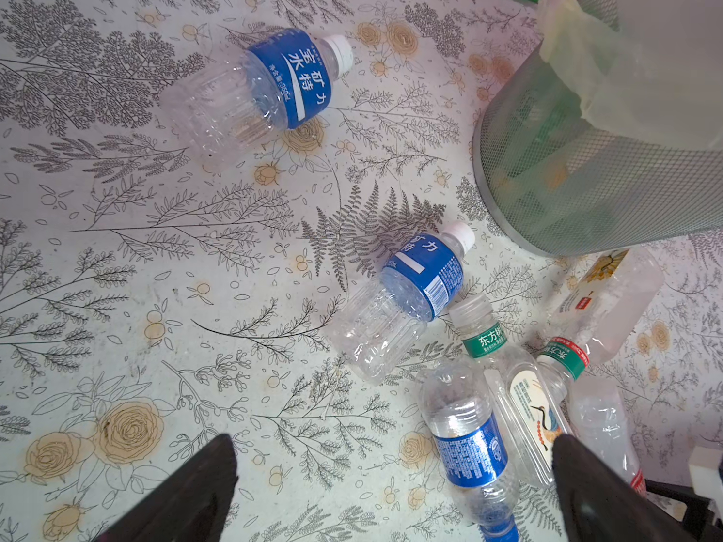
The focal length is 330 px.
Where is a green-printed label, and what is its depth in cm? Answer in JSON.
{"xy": [489, 341], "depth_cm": 30.2}
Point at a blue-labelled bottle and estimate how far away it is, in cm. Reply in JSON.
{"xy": [260, 92], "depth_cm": 24.6}
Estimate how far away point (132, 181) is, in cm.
25.6
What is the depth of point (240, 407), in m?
0.26
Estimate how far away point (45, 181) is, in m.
0.24
